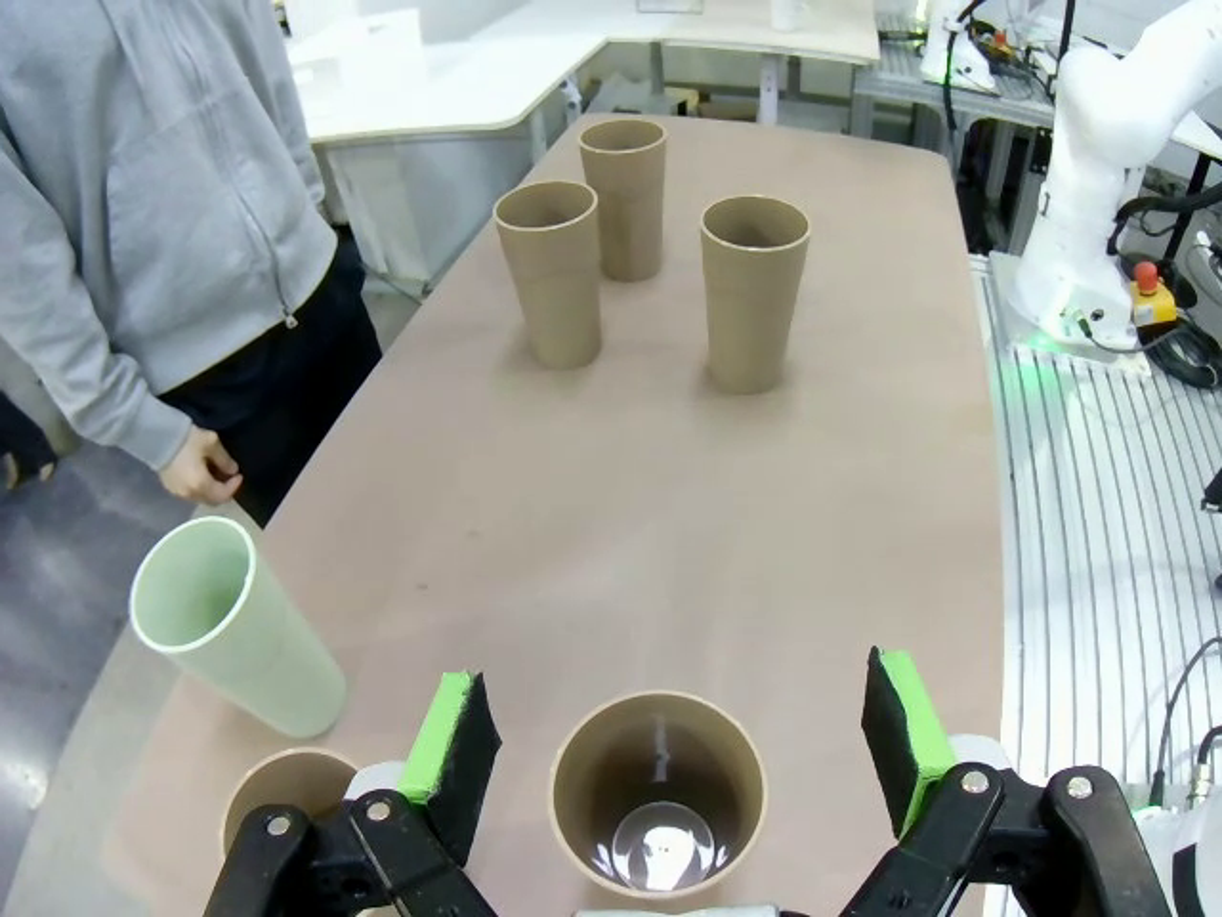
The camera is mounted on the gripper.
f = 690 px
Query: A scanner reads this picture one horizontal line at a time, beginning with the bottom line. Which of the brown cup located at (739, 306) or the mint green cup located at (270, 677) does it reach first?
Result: the mint green cup
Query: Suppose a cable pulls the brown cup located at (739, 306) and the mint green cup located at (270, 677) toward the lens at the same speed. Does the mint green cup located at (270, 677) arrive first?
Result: yes
